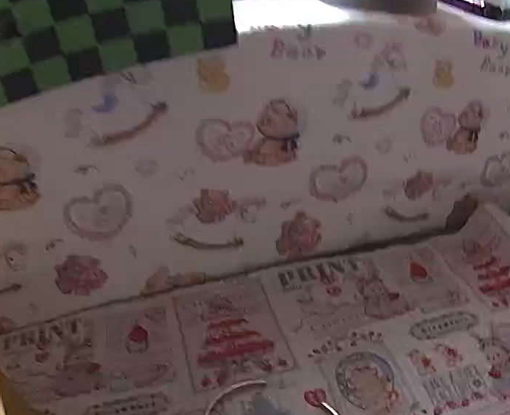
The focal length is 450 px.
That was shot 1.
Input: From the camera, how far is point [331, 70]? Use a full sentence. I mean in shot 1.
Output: Point [331, 70] has a depth from the camera of 22.2 centimeters.
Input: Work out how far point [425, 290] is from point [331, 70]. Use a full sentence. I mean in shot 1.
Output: The segment joining point [425, 290] and point [331, 70] has a length of 13.7 centimeters.
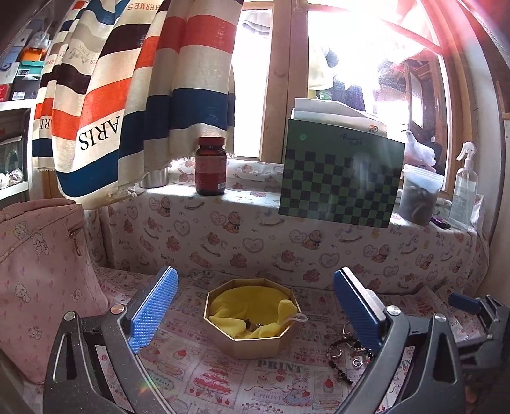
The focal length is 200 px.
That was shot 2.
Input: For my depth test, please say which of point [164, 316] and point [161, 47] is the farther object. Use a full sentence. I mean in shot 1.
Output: From the camera's viewpoint, the farther of point [164, 316] and point [161, 47] is point [164, 316].
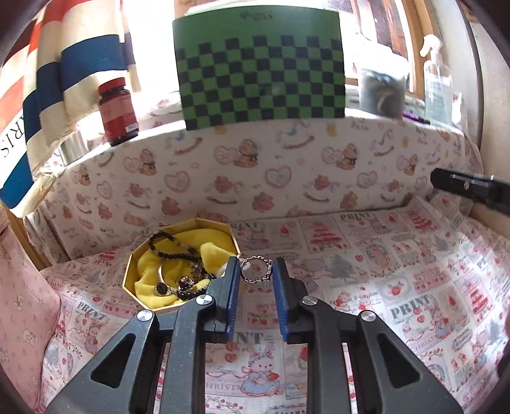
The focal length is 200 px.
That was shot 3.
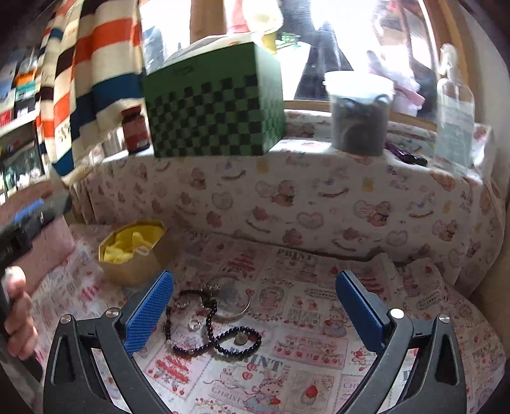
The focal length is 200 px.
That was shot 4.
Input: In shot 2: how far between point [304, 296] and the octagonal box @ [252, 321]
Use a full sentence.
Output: In the real scene, point [304, 296] and the octagonal box @ [252, 321] are separated by 11.5 centimeters, point to point.
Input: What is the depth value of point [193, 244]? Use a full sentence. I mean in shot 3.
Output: Looking through the camera, point [193, 244] is about 21.7 centimeters away.
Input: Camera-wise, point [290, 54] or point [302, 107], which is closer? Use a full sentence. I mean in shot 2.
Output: Of point [290, 54] and point [302, 107], the lower depth value goes to point [302, 107].
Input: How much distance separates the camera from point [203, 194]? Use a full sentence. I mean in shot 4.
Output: From the lens, point [203, 194] is about 30.1 centimeters away.
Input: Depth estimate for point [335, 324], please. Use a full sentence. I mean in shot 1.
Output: The photo places point [335, 324] at a depth of 23.7 centimeters.
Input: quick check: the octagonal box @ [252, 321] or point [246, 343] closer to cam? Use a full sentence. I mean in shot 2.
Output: Out of the octagonal box @ [252, 321] and point [246, 343], closest to the camera is point [246, 343].
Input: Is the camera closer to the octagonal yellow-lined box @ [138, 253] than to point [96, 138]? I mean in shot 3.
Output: yes
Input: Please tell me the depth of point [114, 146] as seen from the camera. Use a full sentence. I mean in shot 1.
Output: Point [114, 146] lies at roughly 20.9 centimeters from the camera.
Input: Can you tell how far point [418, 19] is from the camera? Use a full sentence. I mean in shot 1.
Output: The distance from the camera to point [418, 19] is 22.7 centimeters.
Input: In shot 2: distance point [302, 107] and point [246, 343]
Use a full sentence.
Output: In the real scene, point [302, 107] and point [246, 343] are separated by 32.0 centimeters, point to point.
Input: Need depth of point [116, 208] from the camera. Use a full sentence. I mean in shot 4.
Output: The photo places point [116, 208] at a depth of 42.4 centimeters.
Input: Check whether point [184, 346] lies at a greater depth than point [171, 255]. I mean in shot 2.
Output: no
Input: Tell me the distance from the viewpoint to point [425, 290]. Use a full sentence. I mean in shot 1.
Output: The depth at point [425, 290] is 25.7 centimeters.
